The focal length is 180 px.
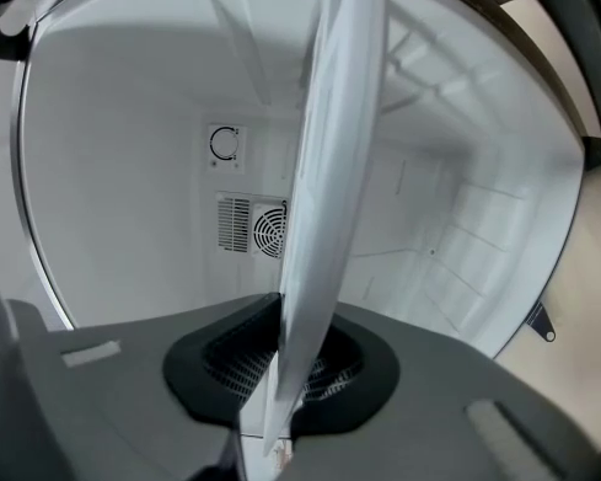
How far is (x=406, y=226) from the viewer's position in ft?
0.989

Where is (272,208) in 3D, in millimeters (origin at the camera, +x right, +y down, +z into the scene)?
(-41, -46, 267)

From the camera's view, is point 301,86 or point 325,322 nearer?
point 325,322

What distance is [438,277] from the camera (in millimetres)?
282

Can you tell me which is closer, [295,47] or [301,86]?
[295,47]

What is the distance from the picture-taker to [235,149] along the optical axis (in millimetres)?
228

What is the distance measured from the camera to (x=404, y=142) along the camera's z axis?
224 mm

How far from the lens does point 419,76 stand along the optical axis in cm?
7.7

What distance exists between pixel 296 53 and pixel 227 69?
0.055 m

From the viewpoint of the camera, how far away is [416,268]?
1.084ft

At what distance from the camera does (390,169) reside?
10.11 inches

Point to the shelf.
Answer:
(328,147)

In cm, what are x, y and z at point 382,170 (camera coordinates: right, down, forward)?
(12.7, -10.3, 25.7)

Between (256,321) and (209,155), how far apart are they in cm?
23.9

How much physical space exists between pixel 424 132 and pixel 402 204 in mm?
132

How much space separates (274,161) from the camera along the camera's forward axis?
0.788 feet

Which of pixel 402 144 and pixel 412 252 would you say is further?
pixel 412 252

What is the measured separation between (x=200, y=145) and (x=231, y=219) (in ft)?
0.393
